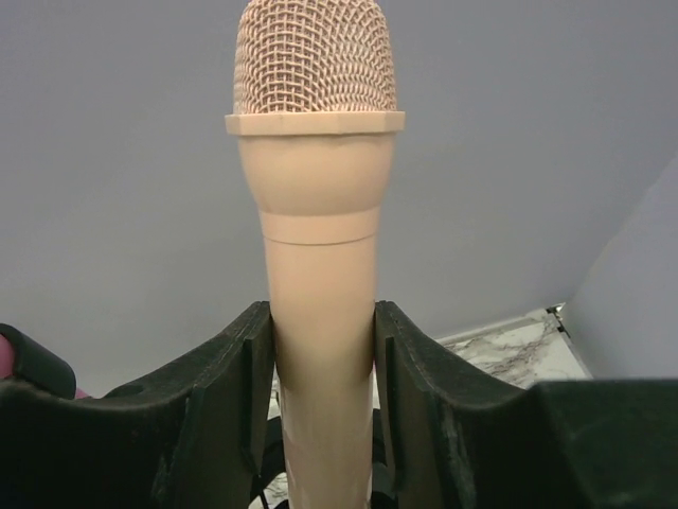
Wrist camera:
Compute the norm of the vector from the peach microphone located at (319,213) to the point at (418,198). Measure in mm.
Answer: 250 millimetres
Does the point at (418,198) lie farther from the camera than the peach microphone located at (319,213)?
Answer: yes
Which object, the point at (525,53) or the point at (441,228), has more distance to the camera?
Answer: the point at (441,228)
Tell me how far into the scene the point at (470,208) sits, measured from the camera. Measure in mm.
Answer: 368 millimetres
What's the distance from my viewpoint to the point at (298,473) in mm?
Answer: 144 millimetres
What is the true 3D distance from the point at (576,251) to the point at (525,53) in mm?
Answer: 289 millimetres
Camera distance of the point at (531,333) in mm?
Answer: 540 millimetres
